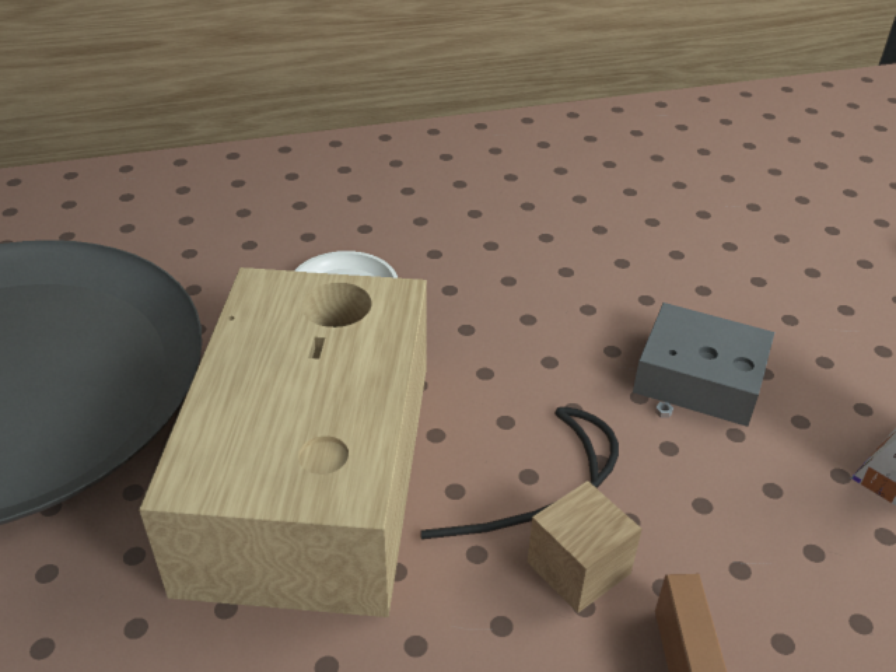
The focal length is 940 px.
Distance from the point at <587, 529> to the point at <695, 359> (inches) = 6.7
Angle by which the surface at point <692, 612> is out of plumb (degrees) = 90
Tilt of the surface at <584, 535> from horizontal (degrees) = 0
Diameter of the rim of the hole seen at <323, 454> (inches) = 1.0
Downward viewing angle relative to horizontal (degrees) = 42
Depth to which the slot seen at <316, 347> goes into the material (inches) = 0.3
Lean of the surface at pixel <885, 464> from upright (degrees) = 0
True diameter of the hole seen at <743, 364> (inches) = 0.5
